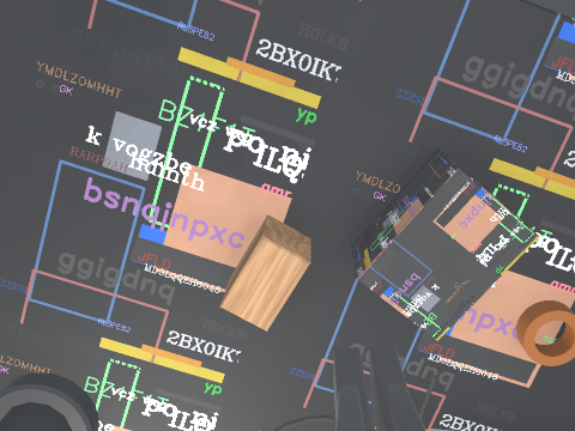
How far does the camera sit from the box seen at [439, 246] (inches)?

15.8 inches

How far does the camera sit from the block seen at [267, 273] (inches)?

16.8 inches

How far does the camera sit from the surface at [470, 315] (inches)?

19.2 inches

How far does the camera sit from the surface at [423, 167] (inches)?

17.6 inches

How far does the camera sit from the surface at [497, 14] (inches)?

16.5 inches

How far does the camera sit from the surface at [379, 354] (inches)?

4.9 inches

